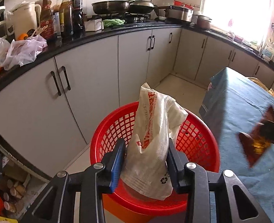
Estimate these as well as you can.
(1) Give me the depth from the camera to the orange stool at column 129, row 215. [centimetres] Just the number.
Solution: 23.2
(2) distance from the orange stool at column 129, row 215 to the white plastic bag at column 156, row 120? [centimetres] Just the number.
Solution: 27.3
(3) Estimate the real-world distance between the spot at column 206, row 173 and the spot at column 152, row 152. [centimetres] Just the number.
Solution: 4.7
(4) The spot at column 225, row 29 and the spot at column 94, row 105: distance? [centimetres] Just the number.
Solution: 209.1
